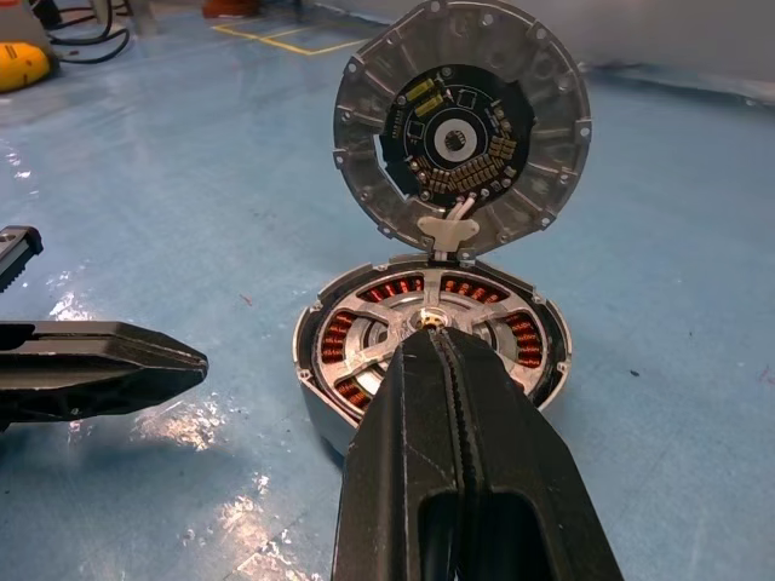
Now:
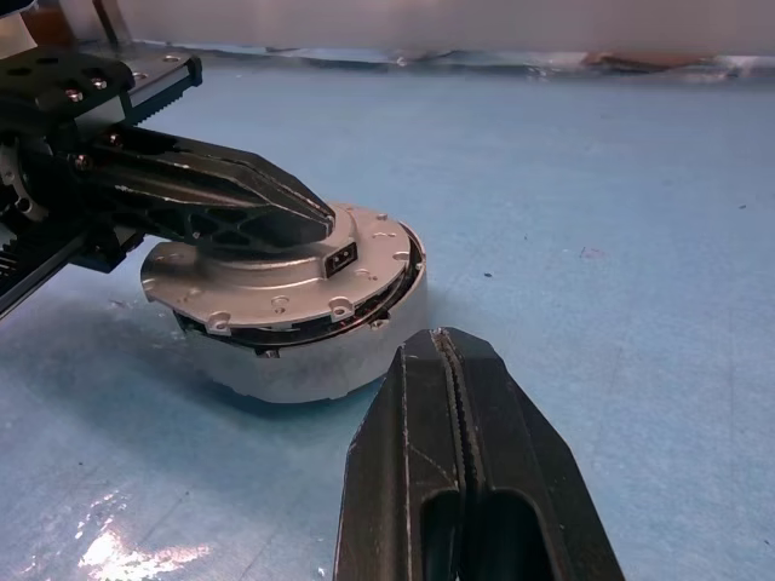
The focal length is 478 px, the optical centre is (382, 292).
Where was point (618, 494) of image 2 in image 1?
out of view
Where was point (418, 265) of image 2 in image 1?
[560, 365]
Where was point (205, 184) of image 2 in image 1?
moved
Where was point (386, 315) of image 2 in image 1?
hidden
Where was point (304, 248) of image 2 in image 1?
moved
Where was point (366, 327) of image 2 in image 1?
hidden
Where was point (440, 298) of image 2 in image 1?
[571, 390]
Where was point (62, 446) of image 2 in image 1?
[169, 447]
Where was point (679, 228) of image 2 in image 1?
out of view
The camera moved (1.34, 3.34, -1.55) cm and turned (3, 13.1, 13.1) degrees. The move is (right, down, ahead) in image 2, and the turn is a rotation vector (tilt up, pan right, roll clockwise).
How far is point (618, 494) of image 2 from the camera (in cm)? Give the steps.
Same point in image 1: out of view, so can't triangulate
Depth by eye: about 13.9 cm
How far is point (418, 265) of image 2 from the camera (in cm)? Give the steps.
Same point in image 1: (560, 365)
Lens distortion: small
With the camera's turn undone = (560, 365) rotated by (-3, -13.1, -13.1) degrees = (459, 357)
Parallax in y = 357 - 265 = 92 px
Pixels from centre = 357 - 292 = 65 px
Depth = (focal length * move down - pixels from centre * move ahead) / parallax = (478 * 3.34 - 65 * (-1.55)) / 92 = (1596.52 - (-100.75)) / 92 = 1697.27 / 92 = 18.4 cm
